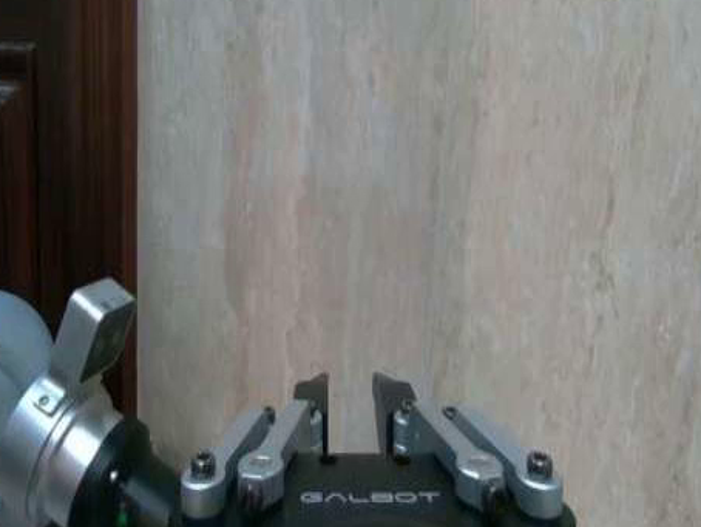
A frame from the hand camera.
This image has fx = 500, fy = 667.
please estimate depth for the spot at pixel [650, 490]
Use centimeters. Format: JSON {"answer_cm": 37.3}
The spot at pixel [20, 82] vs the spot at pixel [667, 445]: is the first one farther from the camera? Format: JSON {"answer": true}
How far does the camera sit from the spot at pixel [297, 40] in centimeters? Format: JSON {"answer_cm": 37.7}
